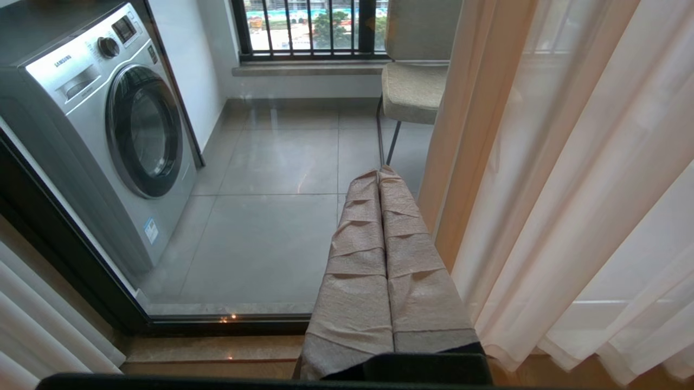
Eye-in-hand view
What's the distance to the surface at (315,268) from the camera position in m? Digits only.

1.21

